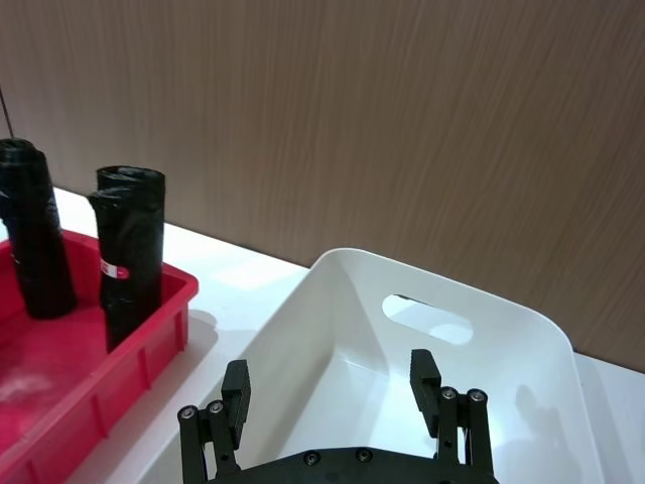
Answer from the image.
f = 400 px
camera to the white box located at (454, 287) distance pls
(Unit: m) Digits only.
0.324
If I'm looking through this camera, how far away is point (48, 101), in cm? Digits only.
50.9
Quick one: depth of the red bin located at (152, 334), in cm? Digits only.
29.0
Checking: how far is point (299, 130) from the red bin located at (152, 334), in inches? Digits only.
9.9
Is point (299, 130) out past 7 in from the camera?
yes
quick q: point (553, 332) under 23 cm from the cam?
no
